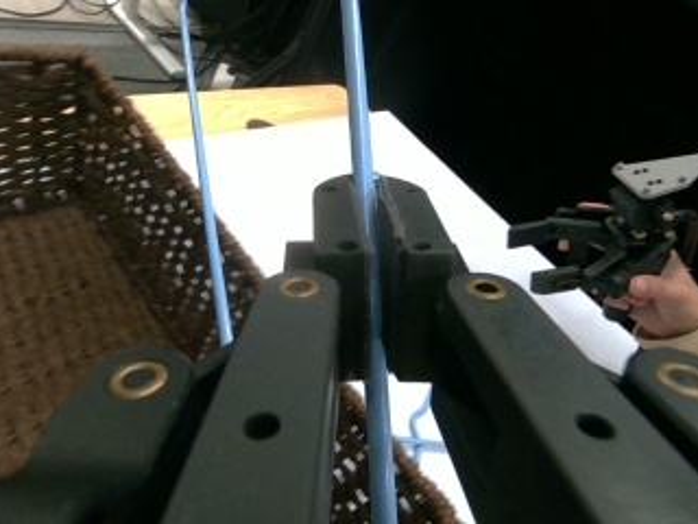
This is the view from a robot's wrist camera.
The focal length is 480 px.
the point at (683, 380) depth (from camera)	6 cm
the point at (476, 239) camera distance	63 cm
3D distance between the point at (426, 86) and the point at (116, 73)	105 cm
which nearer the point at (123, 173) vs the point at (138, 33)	the point at (123, 173)
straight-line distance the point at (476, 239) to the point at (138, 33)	173 cm
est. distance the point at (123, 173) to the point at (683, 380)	32 cm
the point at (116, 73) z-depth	160 cm
